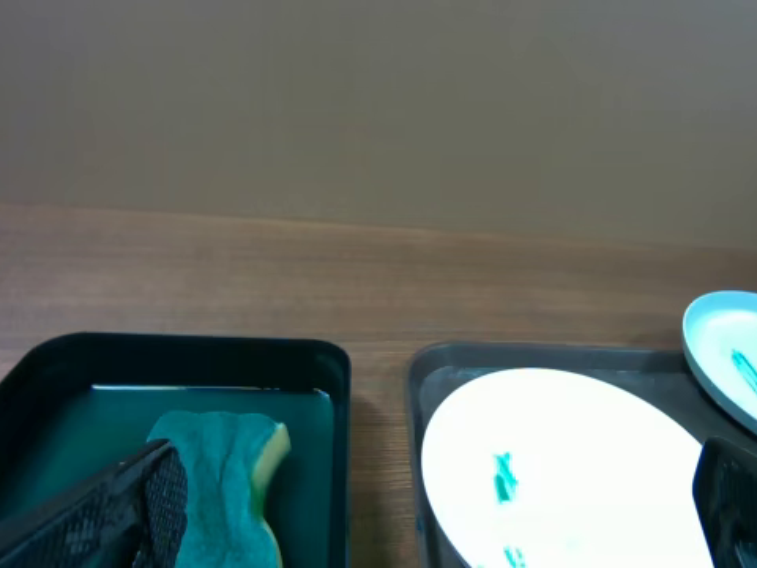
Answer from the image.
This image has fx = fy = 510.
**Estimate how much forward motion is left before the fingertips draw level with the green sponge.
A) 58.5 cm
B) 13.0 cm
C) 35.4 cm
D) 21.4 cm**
B

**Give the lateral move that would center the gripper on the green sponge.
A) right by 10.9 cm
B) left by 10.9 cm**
B

